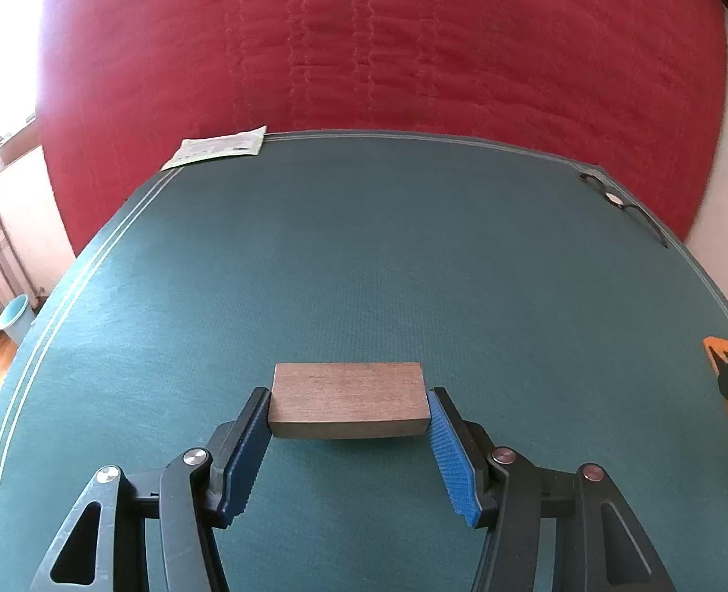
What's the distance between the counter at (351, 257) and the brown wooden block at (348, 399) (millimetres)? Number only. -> 125
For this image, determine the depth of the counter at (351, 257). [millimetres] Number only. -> 218
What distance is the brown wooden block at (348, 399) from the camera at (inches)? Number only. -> 4.4
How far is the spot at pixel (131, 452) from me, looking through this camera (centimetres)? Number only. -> 10.9
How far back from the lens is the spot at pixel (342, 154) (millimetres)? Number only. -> 370
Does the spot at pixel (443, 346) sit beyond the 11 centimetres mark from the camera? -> Yes.
